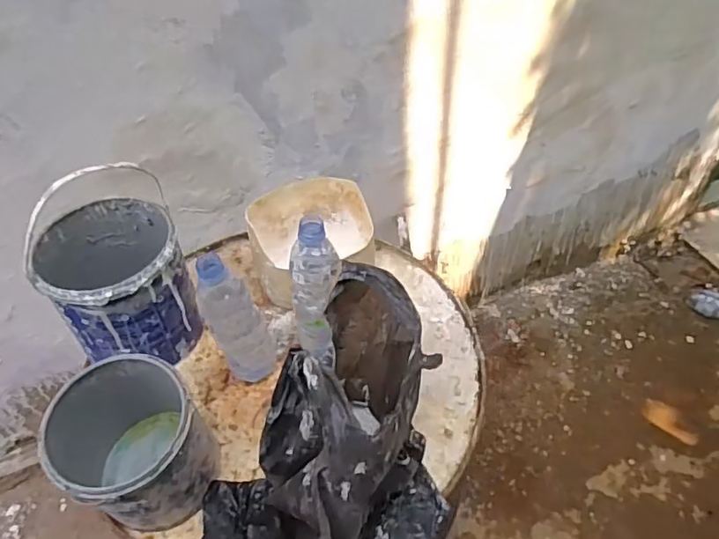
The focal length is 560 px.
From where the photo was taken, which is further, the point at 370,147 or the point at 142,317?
the point at 370,147

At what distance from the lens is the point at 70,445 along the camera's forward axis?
0.64 meters

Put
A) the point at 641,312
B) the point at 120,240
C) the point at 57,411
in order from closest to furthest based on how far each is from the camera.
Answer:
the point at 57,411 < the point at 120,240 < the point at 641,312

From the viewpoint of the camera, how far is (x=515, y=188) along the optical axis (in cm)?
173.5

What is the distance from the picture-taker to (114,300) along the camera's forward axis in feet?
2.28

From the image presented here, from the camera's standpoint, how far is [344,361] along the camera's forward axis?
2.392ft

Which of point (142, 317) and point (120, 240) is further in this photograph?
point (120, 240)

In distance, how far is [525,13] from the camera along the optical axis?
130.1 cm

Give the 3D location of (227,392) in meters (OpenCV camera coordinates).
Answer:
(-0.187, 0.175, 0.802)

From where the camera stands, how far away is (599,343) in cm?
200.4

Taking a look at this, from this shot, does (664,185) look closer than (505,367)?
No

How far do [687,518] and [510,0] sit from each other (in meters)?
1.45

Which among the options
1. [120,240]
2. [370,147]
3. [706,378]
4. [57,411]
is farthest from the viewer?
[706,378]

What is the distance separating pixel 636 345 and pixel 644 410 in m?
0.27

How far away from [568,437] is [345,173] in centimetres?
107.2

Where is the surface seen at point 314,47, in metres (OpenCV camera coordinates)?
(-0.093, -0.456, 1.158)

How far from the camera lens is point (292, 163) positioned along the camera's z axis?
1.34m

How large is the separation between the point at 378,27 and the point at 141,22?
473 mm

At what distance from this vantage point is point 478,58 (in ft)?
4.39

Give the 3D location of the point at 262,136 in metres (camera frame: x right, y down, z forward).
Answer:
(-0.216, -0.295, 1.255)

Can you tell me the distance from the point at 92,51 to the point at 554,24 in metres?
1.03

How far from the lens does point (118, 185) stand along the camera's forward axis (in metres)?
1.10

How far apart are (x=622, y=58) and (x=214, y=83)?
1.09 m
